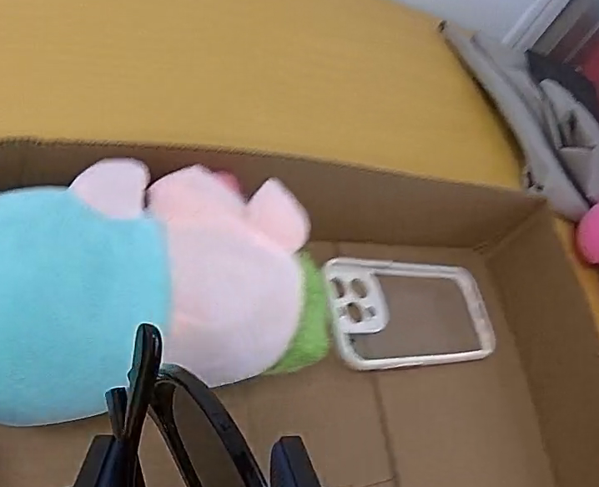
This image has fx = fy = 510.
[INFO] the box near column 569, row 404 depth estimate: 35.5cm
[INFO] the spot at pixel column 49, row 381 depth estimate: 17.7cm
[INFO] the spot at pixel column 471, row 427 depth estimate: 34.0cm
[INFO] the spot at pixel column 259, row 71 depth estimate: 46.8cm
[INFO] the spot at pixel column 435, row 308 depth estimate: 37.8cm
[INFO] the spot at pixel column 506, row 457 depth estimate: 34.1cm
